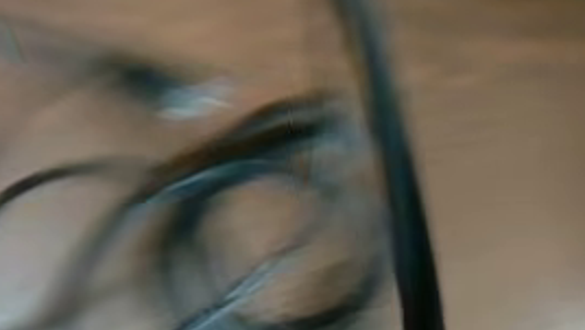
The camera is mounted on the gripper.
the spot at (x=212, y=143) vs the spot at (x=446, y=287) closest	The spot at (x=212, y=143).
the spot at (x=492, y=125) camera distance	377 mm.
Euclidean distance the spot at (x=212, y=143) to the spot at (x=444, y=186)	128 mm.
